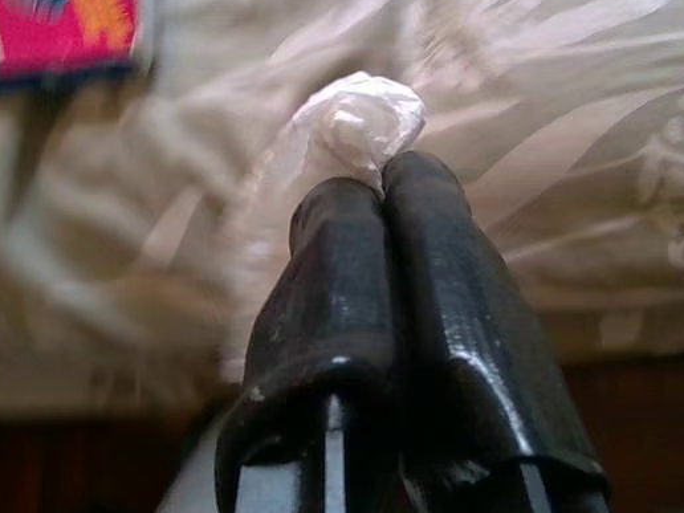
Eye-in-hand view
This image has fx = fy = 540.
Question: Find the distance between the point at (9,97) and the point at (573,41).
1: 14 cm 2: 21 cm 3: 32 cm 4: 48 cm
Answer: 2

Question: Find the distance between the point at (631,265) and the point at (530,41).
1: 6 cm 2: 10 cm 3: 32 cm 4: 18 cm
Answer: 2

Question: Find the distance between the point at (626,7) and the point at (422,68).
1: 8 cm 2: 17 cm
Answer: 1

Question: How far away does the point at (530,41) sit from the point where this was shot?
1: 29 cm 2: 19 cm 3: 13 cm
Answer: 2

Question: I want to know how far the point at (422,68) is from the camera.
1: 20 cm 2: 6 cm 3: 11 cm
Answer: 1

Question: Find the depth of the point at (573,41).
1: 9 cm 2: 13 cm 3: 19 cm 4: 28 cm
Answer: 3

